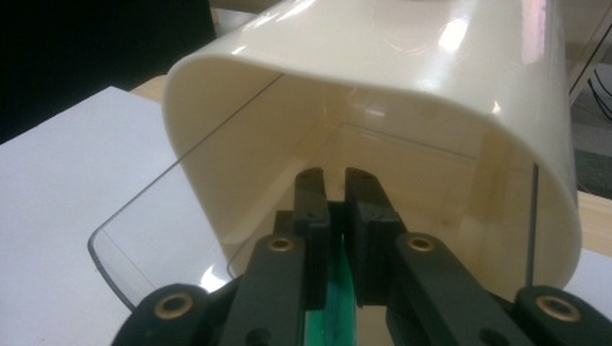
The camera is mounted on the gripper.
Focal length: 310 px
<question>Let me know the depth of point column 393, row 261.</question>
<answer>about 6.9 cm</answer>
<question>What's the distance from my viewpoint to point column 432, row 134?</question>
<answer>about 22.8 cm</answer>
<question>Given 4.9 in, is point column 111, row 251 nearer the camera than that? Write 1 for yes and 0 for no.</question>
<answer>0</answer>
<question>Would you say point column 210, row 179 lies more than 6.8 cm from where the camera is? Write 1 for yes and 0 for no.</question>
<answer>1</answer>
